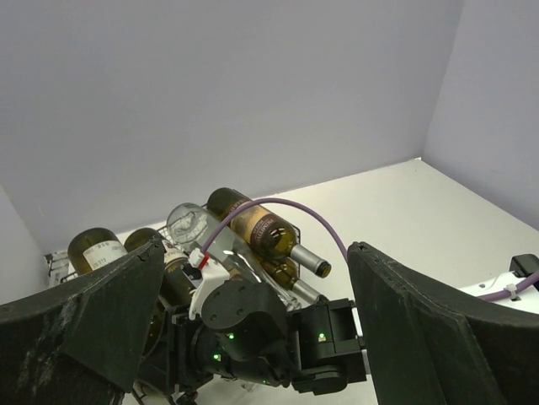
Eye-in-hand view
distance gripper fingertips→the wine bottle located at (270,235)?
Options: 28.6 centimeters | 43.8 centimeters | 67.0 centimeters
Answer:
43.8 centimeters
